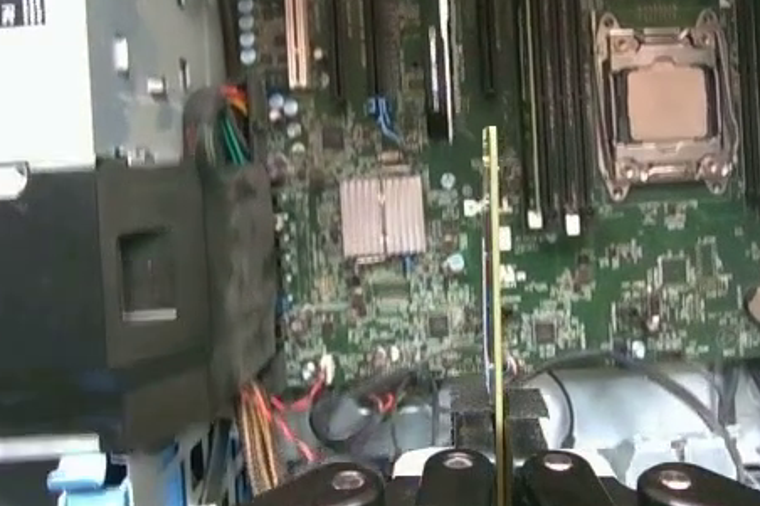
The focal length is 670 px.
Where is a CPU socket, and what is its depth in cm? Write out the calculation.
Pixel: (666, 115)
Edge pixels: (663, 28), (669, 183)
Span in the image = sqrt((669 - 663)^2 + (183 - 28)^2) = 155 px
Real span ≈ 8.5 cm
Depth = focal length * real span / span in the image = 670 * 8.5 / 155 = 36.7 cm
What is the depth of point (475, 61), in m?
0.368
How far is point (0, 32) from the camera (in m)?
0.216
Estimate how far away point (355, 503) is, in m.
0.090
